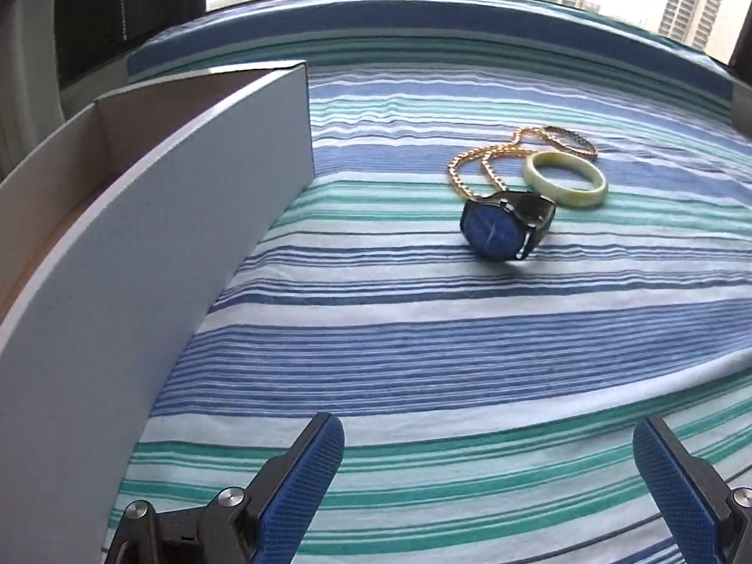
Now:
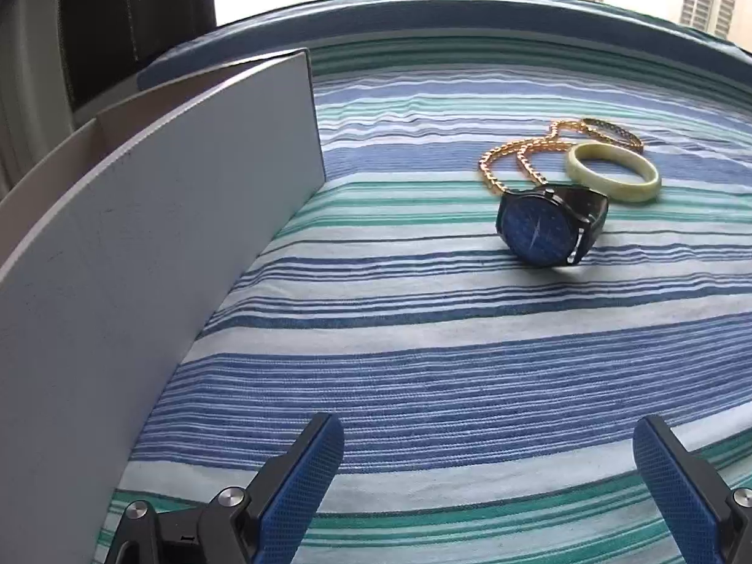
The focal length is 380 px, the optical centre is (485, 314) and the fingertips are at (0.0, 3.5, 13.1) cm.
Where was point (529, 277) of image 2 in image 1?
[485, 268]
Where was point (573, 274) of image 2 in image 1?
[520, 267]
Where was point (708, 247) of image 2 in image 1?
[643, 248]
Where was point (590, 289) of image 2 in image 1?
[534, 280]
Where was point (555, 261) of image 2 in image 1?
[507, 256]
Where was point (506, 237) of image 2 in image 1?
[467, 235]
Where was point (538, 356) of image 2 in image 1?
[488, 331]
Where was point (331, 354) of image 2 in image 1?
[326, 325]
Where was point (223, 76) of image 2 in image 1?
[229, 84]
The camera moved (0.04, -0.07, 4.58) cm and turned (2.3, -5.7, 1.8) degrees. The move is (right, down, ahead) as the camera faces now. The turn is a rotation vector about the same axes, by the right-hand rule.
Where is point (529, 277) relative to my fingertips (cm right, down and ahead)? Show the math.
Same point in image 1: (485, 268)
Lens distortion: small
Without the rotation = (485, 268) rotated by (-2.3, 5.7, -1.8) degrees = (522, 283)
Disparity in x = 522 − 529 = -7 px, too small to triangulate
Estimated depth ≈ 18.8 cm
Right of the camera = (x − centre x) × depth ÷ focal length = (529 − 485) × 18.8 ÷ 380 = 2.2 cm
Down from the camera = (y − centre y) × depth ÷ focal length = (277 − 314) × 18.8 ÷ 380 = -1.8 cm
From the fingertips = (right, down, depth) − fingertips = (2.2, -1.8, 18.8) − (0.0, 3.5, 13.1) = (2.2, -5.3, 5.7) cm
Between the fingers? no
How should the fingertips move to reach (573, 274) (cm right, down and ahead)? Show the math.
Same point in image 1: (520, 267)
Lens distortion: small
Without the rotation = (520, 267) rotated by (-2.3, 5.7, -1.8) degrees = (557, 280)
Disparity in x = 557 − 573 = -16 px
Pixels from centre = 557 − 485 = 72 px
Depth = (focal length × move right − pixels from centre × move ahead) ÷ disparity = (380 × 0.04 − 72 × 4.58) ÷ (-16) = (15.2 − 329.76) ÷ (-16) = -314.56 ÷ (-16) = 19.7 cm
Right of the camera = (x − centre x) × depth ÷ focal length = (573 − 485) × 19.7 ÷ 380 = 4.6 cm
Down from the camera = (y − centre y) × depth ÷ focal length = (274 − 314) × 19.7 ÷ 380 = -2.1 cm
From the fingertips = (right, down, depth) − fingertips = (4.6, -2.1, 19.7) − (0.0, 3.5, 13.1) = (4.6, -5.6, 6.6) cm
Between the fingers? no
